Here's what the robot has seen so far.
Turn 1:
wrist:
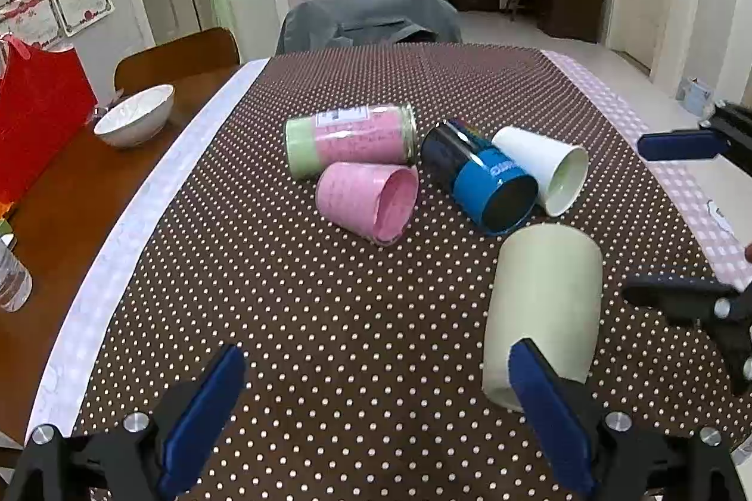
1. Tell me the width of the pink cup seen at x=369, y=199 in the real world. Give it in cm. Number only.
6.1
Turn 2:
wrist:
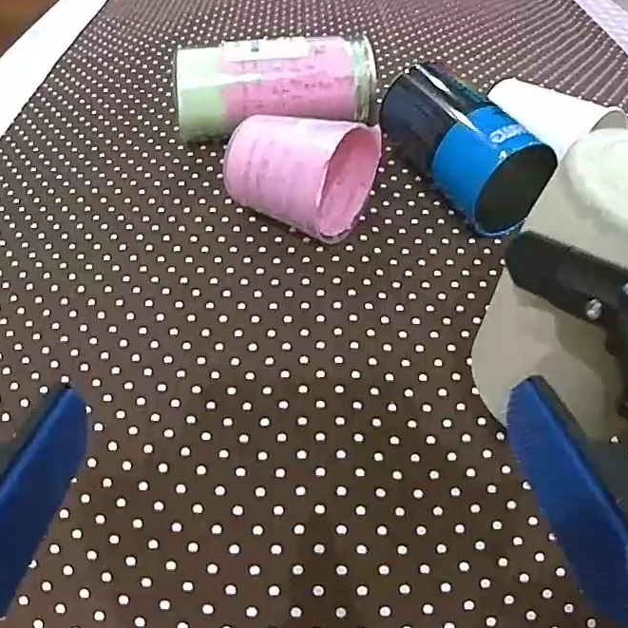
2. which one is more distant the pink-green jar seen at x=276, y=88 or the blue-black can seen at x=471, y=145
pink-green jar
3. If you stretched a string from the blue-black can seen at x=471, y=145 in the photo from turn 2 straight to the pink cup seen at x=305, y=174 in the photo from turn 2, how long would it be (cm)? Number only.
9.4
